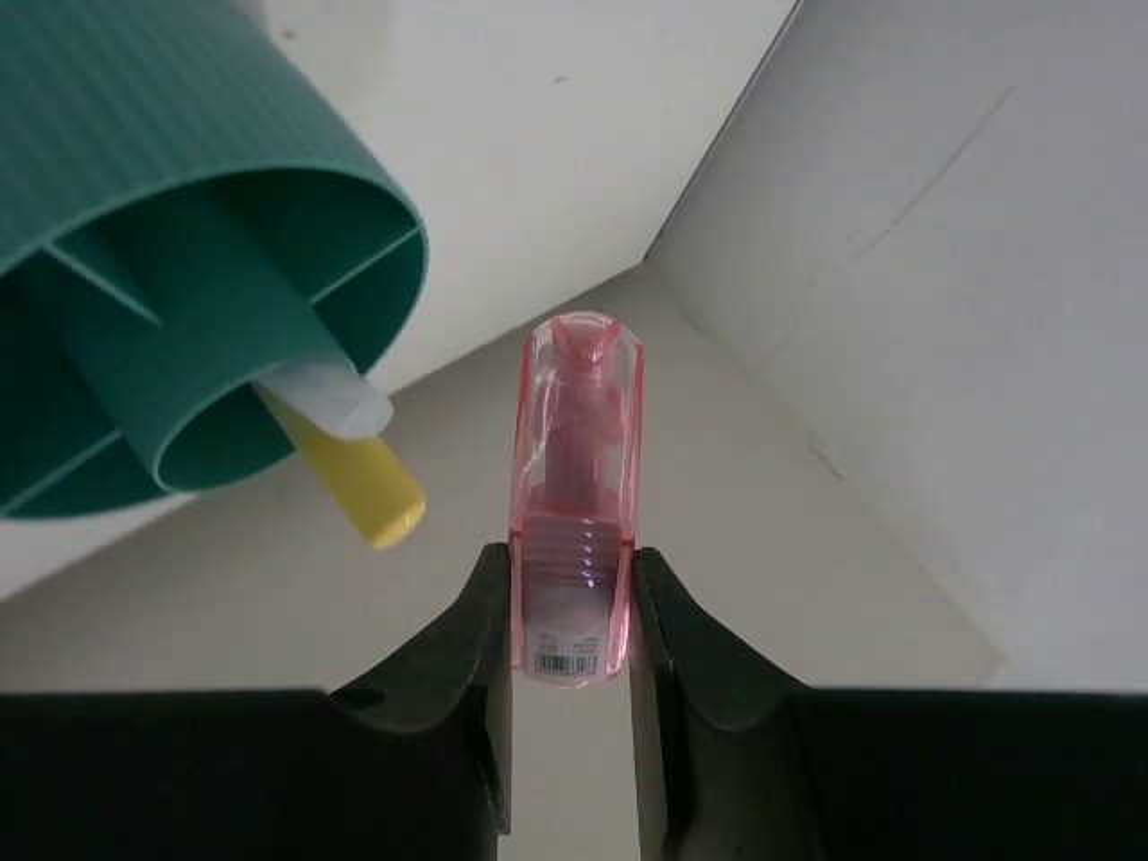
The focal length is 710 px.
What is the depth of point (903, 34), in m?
0.503
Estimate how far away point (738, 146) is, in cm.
64.4
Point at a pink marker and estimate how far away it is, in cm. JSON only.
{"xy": [580, 395], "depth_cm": 13.3}
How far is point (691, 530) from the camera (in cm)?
67.3
